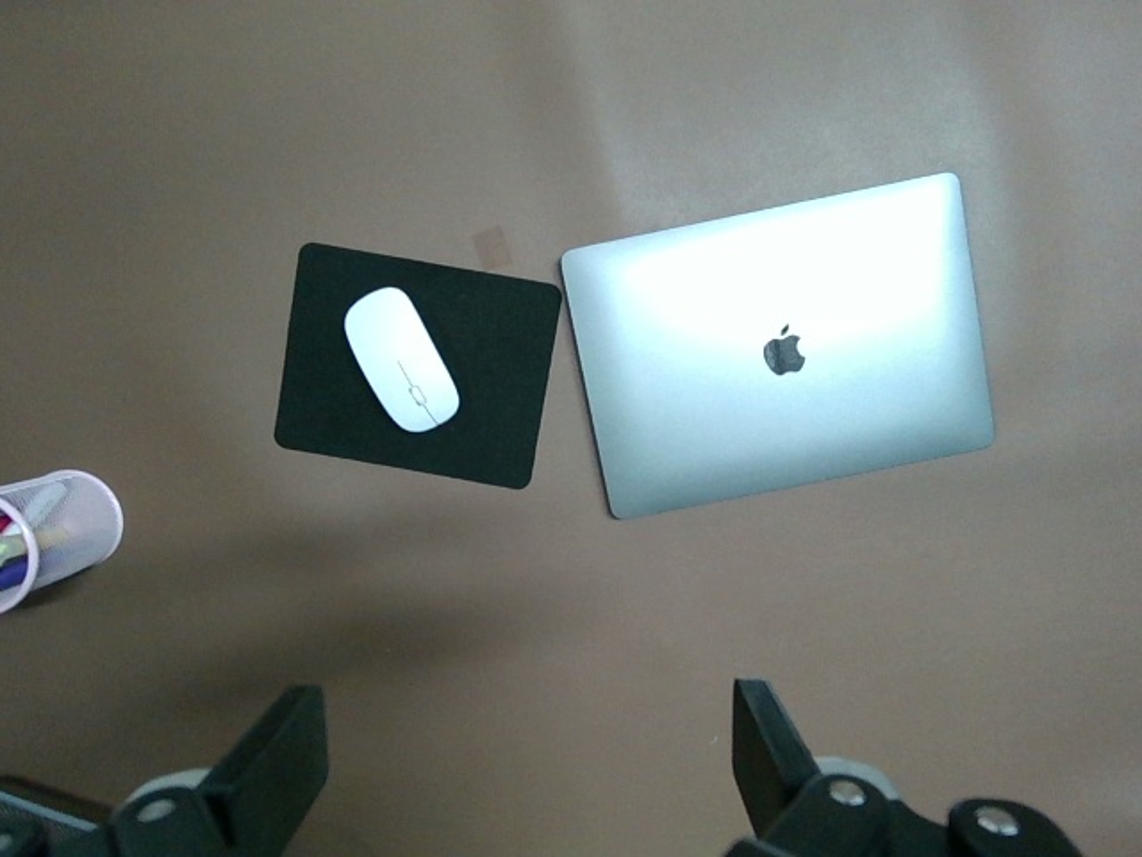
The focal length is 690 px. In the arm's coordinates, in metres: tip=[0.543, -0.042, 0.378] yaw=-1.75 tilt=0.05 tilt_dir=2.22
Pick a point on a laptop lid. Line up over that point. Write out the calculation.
Laptop lid: pixel (787, 347)
Spot straight below the gripper: (580, 454)
Gap right in the image ~ 0.159 m
Gap up in the image ~ 0.080 m
Image right, in the arm's axes = (cos(yaw), sin(yaw)) = (cos(-1.75), sin(-1.75)) = (-0.178, -0.984)
Image up, in the arm's axes = (-sin(yaw), cos(yaw)) = (0.984, -0.178)
Move = gap right * image right + gap up * image up = 0.159 * (-0.178, -0.984) + 0.080 * (0.984, -0.178) = (0.050, -0.171) m
Target = tip + move = (0.543, -0.042) + (0.050, -0.171) = (0.593, -0.213) m
Length of the move = sqrt(0.050**2 + (-0.171)**2) = 0.178 m
Already lined up (within 0.02 m)? 0.178 >= 0.02, so no
